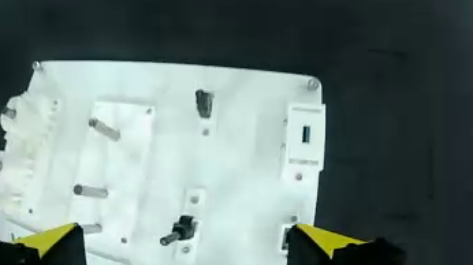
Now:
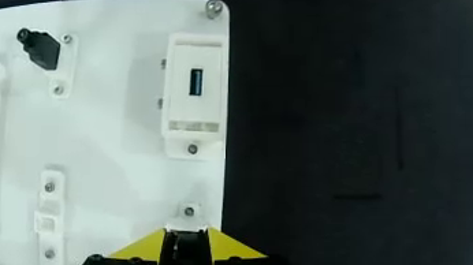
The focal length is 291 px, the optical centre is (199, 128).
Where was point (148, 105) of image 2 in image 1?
[271, 147]
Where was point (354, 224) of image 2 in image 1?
[398, 235]
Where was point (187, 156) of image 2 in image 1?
[295, 181]
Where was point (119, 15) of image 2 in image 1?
[247, 83]
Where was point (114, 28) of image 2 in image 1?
[244, 91]
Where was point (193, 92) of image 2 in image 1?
[304, 140]
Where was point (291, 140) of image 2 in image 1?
[359, 174]
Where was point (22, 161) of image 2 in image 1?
[170, 180]
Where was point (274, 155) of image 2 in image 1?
[347, 184]
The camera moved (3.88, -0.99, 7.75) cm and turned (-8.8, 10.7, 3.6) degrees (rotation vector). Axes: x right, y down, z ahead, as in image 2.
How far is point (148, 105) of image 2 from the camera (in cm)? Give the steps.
Same point in image 1: (271, 147)
Lens distortion: small
With the camera's turn undone = (271, 147) rotated by (8.8, -10.7, -3.6) degrees = (215, 99)
Parallax in x = 215 − 148 = 67 px
Pixels from centre = 215 − 199 = 16 px
Depth = (focal length × move right − pixels from centre × move ahead) / parallax = (291 × 3.88 − 16 × 7.75) / 67 = (1129.08 − 124) / 67 = 1005.08 / 67 = 15.0 cm
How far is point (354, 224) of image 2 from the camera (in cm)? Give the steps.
Same point in image 1: (398, 235)
Lens distortion: too large to triangulate
Estimated depth ≈ 15.1 cm
